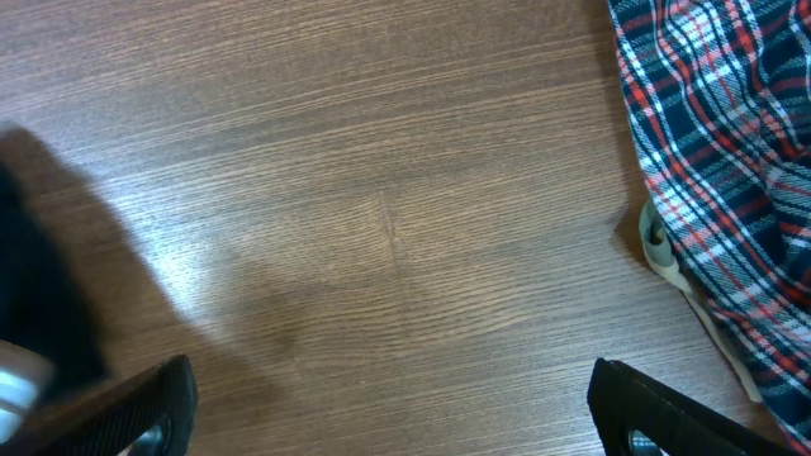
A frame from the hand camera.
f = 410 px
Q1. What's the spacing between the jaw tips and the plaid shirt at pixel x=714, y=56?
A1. 27.5 centimeters

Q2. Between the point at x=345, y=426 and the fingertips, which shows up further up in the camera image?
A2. the fingertips

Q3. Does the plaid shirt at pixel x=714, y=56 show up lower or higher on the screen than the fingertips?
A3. higher

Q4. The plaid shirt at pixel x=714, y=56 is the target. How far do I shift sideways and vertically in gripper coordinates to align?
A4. right by 18.6 centimeters; up by 6.3 centimeters

